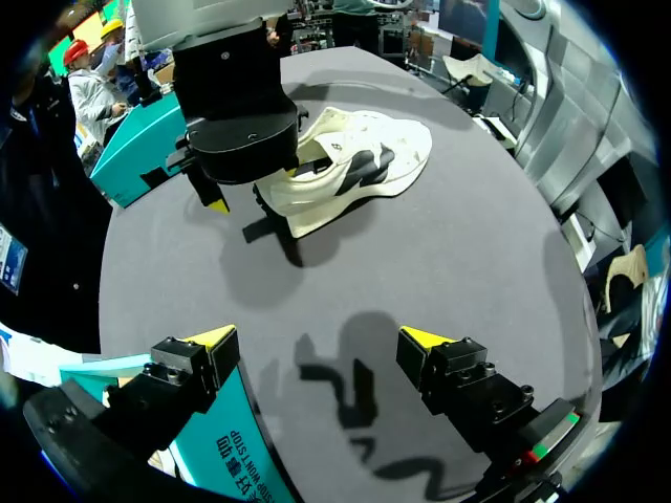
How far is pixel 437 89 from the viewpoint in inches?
68.95

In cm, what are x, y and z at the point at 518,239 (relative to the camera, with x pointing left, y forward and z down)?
(-31.0, 26.3, -1.9)

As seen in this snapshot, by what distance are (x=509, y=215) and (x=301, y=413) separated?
426 mm

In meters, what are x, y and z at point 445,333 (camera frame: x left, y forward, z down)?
(-0.139, 0.227, 0.099)

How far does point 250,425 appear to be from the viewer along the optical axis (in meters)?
0.191

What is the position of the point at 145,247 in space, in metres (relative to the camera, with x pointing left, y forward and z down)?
(0.350, 0.317, -0.006)

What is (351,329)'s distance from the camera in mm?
241

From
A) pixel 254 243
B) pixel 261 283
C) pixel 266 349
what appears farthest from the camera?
pixel 254 243

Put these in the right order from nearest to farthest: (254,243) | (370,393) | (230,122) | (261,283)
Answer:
1. (230,122)
2. (370,393)
3. (261,283)
4. (254,243)

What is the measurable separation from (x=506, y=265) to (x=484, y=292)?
0.214 feet

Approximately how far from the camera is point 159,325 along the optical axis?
25.5 cm

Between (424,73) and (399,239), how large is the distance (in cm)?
306.9

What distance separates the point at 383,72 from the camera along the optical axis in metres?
0.516

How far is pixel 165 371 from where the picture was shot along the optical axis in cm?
5.0

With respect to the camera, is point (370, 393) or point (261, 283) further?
point (261, 283)

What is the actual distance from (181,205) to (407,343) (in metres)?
0.421

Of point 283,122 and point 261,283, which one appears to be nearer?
point 283,122

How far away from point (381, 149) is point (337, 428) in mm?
343

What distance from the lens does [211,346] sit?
75 millimetres

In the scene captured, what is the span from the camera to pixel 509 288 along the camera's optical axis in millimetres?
236

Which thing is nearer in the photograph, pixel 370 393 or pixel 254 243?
pixel 370 393

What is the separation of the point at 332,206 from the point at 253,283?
0.143 metres

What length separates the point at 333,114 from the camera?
9.38 inches
